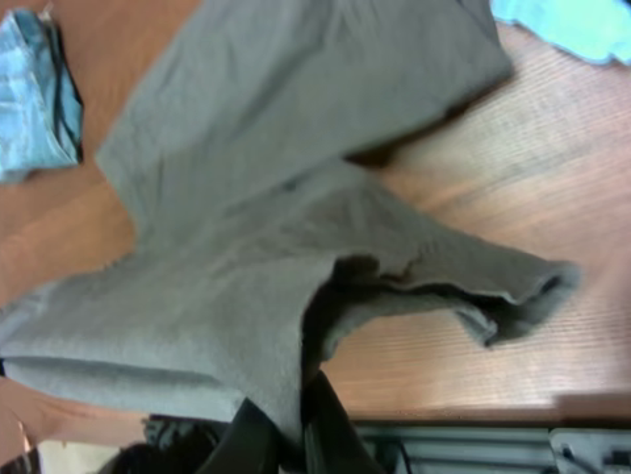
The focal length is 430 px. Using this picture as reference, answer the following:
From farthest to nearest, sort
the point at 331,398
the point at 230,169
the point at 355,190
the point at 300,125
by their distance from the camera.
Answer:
the point at 230,169 → the point at 300,125 → the point at 355,190 → the point at 331,398

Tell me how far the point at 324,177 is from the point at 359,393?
0.736ft

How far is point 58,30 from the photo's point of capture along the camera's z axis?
2.147 feet

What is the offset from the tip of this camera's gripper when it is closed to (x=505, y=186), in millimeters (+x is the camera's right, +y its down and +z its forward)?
(157, -75, 255)

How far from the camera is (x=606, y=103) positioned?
1.015 feet

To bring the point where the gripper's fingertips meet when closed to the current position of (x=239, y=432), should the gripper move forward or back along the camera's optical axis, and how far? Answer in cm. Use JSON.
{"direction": "back", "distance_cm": 3.1}

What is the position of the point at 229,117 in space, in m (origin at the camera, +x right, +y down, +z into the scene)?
(-0.097, -0.133, 0.473)

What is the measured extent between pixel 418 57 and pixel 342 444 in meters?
0.364

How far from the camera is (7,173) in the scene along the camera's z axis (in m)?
0.690

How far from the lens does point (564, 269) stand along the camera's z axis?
1.093ft

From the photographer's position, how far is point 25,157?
2.128 ft

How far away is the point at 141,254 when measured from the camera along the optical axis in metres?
0.576

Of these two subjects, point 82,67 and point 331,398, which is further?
point 82,67

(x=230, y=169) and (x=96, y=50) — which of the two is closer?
(x=230, y=169)

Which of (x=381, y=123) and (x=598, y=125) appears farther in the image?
(x=381, y=123)

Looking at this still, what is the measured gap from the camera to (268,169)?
18.11 inches

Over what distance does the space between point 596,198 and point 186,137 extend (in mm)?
422

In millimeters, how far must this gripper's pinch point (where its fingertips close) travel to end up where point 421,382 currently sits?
347

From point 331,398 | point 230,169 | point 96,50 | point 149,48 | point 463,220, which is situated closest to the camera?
point 331,398

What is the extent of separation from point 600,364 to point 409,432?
17.2 centimetres

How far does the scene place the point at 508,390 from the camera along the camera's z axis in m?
0.369

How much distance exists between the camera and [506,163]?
0.348 meters

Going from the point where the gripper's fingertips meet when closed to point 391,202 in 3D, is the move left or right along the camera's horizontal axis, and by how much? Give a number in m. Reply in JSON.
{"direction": "right", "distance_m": 0.072}

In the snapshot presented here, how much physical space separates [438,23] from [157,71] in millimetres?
352

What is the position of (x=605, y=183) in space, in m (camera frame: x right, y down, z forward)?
(0.208, -0.038, 0.316)

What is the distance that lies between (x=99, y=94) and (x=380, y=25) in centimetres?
45.1

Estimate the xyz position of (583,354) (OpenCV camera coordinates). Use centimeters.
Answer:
(20.5, 9.0, 33.7)
